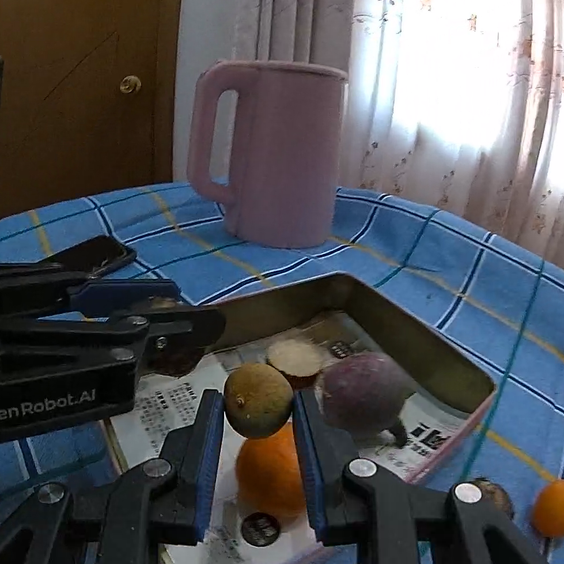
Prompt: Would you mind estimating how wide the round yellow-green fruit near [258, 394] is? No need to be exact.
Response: 2 cm

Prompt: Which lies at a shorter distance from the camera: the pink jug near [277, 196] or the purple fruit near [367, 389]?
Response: the purple fruit

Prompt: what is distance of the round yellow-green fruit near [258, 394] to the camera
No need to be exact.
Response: 11 cm

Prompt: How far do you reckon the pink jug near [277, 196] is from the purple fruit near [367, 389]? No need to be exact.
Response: 27 cm

